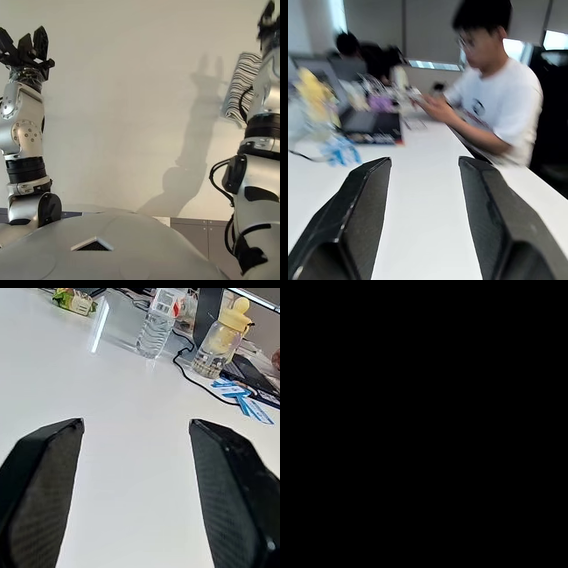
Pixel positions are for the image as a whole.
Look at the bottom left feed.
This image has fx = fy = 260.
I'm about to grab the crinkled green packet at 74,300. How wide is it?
5 centimetres
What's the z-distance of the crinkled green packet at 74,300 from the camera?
69 centimetres
